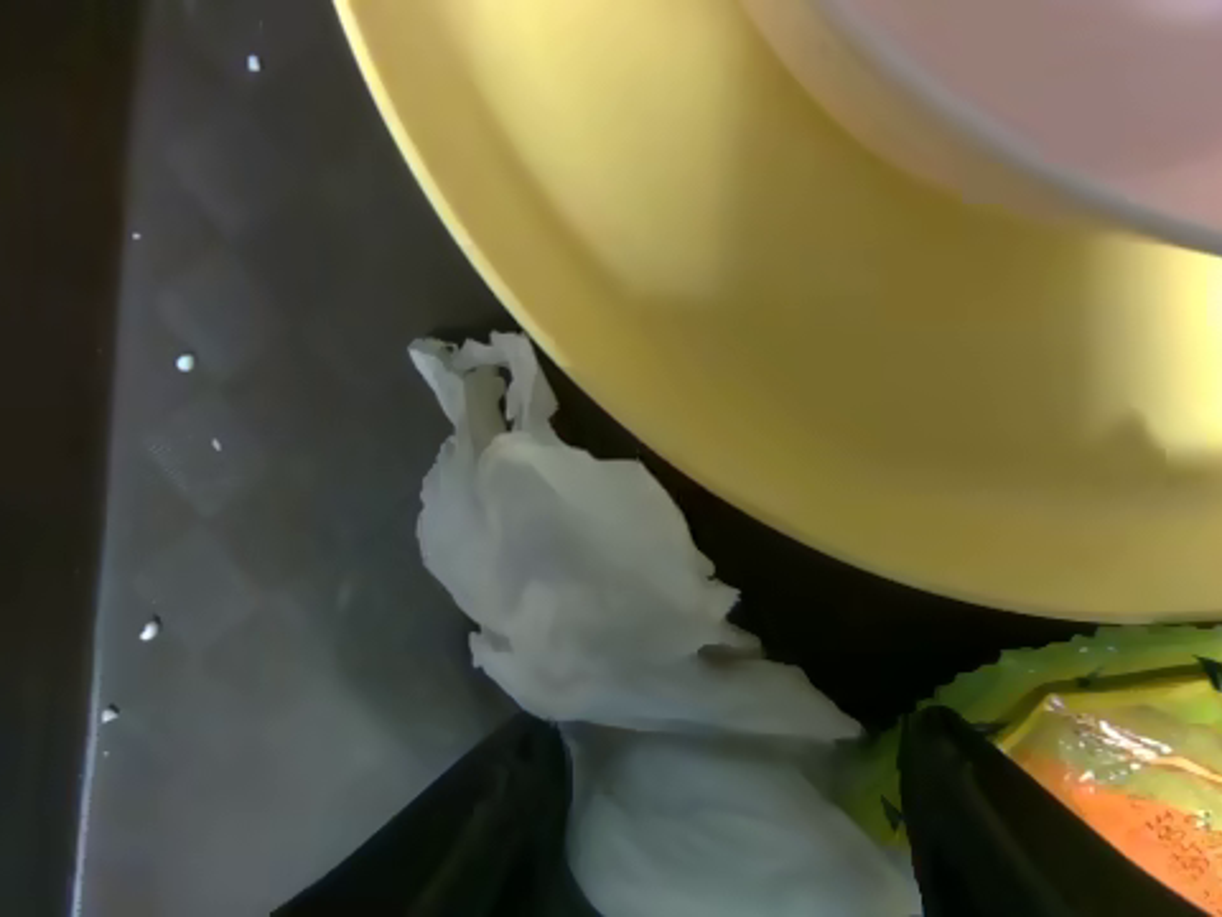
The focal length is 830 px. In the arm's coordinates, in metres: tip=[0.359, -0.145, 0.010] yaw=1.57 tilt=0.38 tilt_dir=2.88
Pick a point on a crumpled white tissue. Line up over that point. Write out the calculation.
Crumpled white tissue: at (581, 574)
Where the gripper would land: (715, 754)
Error right in the picture ≈ -0.014 m
Error up in the picture ≈ 0.023 m
Picture right, in the arm's axes = (cos(yaw), sin(yaw)) = (cos(1.57), sin(1.57)) = (0.001, 1.000)
Picture up, in the arm's axes = (-sin(yaw), cos(yaw)) = (-1.000, 0.001)
Move = error right × picture right + error up × picture up = -0.014 × (0.001, 1.000) + 0.023 × (-1.000, 0.001) = (-0.023, -0.014) m
New position = tip + move = (0.359, -0.145) + (-0.023, -0.014) = (0.336, -0.159) m
Distance to move = √((-0.023)² + (-0.014)²) = 0.027 m
Lined up already (within 0.02 m)? 0.027 ≥ 0.02, so no
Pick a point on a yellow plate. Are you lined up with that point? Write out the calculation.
Yellow plate: at (925, 332)
Where the gripper would land: (715, 754)
Error right in the picture ≈ 0.026 m
Error up in the picture ≈ 0.049 m
Picture right, in the arm's axes = (cos(yaw), sin(yaw)) = (cos(1.57), sin(1.57)) = (0.001, 1.000)
Picture up, in the arm's axes = (-sin(yaw), cos(yaw)) = (-1.000, 0.001)
Move = error right × picture right + error up × picture up = 0.026 × (0.001, 1.000) + 0.049 × (-1.000, 0.001) = (-0.049, 0.026) m
New position = tip + move = (0.359, -0.145) + (-0.049, 0.026) = (0.310, -0.119) m
Distance to move = √((-0.049)² + 0.026²) = 0.055 m
Lined up (within 0.02 m)? 0.055 ≥ 0.02, so no
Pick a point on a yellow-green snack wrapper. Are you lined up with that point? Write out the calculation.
Yellow-green snack wrapper: at (1177, 762)
Where the gripper would land: (715, 754)
Error right in the picture ≈ 0.052 m
Error up in the picture ≈ 0.000 m
Picture right, in the arm's axes = (cos(yaw), sin(yaw)) = (cos(1.57), sin(1.57)) = (0.001, 1.000)
Picture up, in the arm's axes = (-sin(yaw), cos(yaw)) = (-1.000, 0.001)
Move = error right × picture right + error up × picture up = 0.052 × (0.001, 1.000) + 0.000 × (-1.000, 0.001) = (0.000, 0.052) m
New position = tip + move = (0.359, -0.145) + (0.000, 0.052) = (0.359, -0.093) m
Distance to move = √(0.000² + 0.052²) = 0.052 m
Lined up (within 0.02 m)? 0.052 ≥ 0.02, so no
